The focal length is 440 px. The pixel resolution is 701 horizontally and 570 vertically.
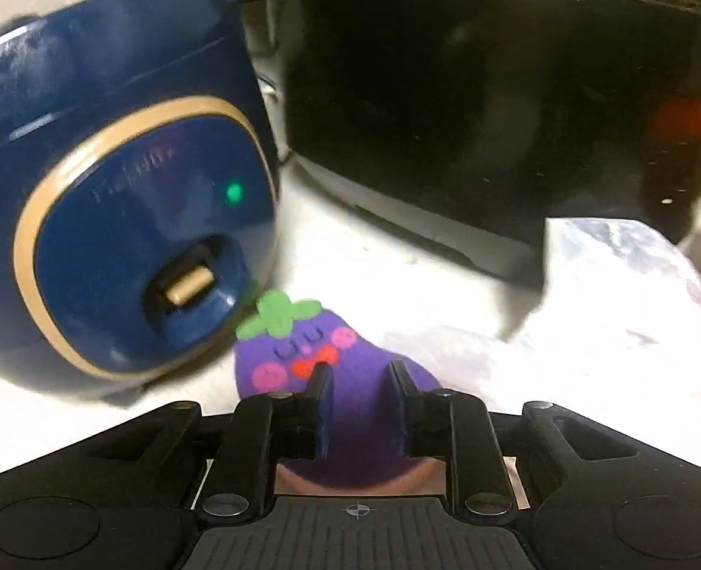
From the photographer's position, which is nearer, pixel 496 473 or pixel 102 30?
pixel 496 473

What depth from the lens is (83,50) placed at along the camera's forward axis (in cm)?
11.4

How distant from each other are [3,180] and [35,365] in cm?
8.7

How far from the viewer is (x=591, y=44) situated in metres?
0.14

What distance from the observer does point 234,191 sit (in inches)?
6.90

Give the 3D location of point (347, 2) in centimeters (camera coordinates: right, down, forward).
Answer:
(-0.2, -15.3, 20.8)

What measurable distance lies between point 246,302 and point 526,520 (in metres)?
0.17

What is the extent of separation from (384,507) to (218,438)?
42 mm

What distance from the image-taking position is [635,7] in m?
0.13

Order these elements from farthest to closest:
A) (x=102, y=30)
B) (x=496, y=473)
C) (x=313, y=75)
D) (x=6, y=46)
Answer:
(x=313, y=75) > (x=102, y=30) > (x=6, y=46) > (x=496, y=473)

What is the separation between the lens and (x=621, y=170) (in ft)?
0.56

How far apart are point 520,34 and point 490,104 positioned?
3.7 centimetres

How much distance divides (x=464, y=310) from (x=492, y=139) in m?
0.10

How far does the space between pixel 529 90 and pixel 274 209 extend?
0.433 ft

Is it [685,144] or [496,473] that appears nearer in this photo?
[496,473]

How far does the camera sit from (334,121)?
267mm

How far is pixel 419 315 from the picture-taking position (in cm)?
24.6

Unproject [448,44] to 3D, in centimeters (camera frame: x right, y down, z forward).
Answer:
(4.5, -11.0, 18.2)

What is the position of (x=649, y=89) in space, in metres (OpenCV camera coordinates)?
(0.127, -0.082, 0.145)

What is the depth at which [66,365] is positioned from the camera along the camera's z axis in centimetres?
16.0

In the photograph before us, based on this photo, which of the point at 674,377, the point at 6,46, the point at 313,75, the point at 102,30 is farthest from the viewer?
the point at 313,75

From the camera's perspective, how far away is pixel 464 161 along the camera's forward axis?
0.21 metres

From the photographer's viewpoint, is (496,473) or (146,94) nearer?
(496,473)
